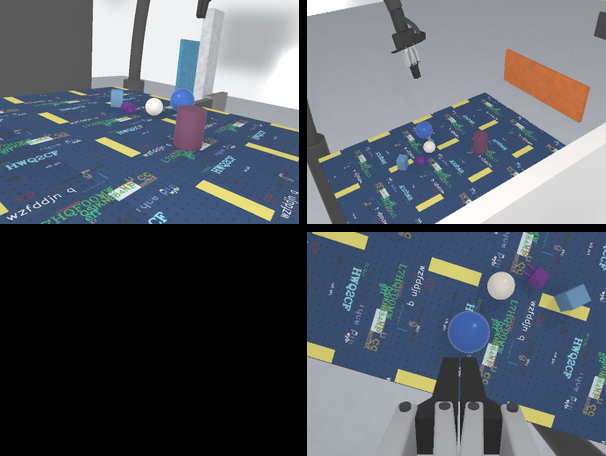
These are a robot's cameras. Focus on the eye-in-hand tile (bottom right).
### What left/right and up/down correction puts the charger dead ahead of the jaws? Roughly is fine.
Correction is 0.12 m right and 0.04 m up.

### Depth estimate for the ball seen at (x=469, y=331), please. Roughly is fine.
Estimated at 0.32 m.

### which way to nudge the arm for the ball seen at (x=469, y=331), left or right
For the ball seen at (x=469, y=331), it's right.

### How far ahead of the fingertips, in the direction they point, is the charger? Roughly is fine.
Still 0.24 m.

